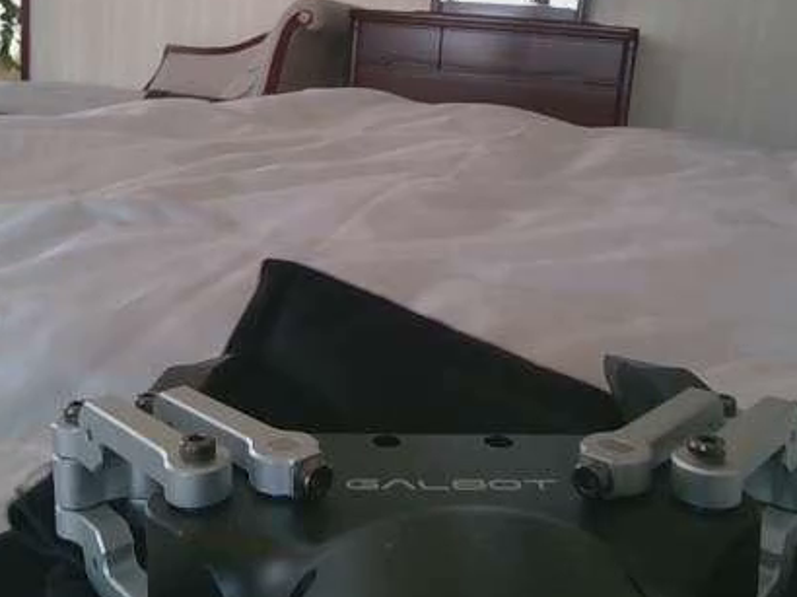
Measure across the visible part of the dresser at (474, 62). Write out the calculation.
True size ≈ 113.2 cm
Edge pixels: (352, 50), (633, 79)
Size in the image = √((633 - 352)² + (79 - 50)²) = 282 px
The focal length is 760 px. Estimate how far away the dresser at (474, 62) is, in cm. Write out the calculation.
Distance = focal length · true size / size in the image = 760 · 113.2 / 282 = 305.1 cm
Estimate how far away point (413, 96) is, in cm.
314.0
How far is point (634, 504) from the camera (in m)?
0.121
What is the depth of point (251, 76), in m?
3.219
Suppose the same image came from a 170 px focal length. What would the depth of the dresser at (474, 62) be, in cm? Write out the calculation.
Distance = focal length · true size / size in the image = 170 · 113.2 / 282 = 68.2 cm
